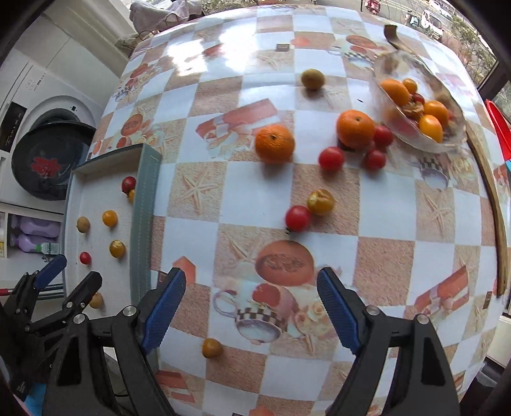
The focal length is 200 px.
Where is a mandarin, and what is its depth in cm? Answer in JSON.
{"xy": [275, 144], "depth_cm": 15.7}
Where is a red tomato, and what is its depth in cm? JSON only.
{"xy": [297, 218], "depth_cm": 15.7}
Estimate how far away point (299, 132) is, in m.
0.183
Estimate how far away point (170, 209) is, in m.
0.208
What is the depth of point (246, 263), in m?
0.180
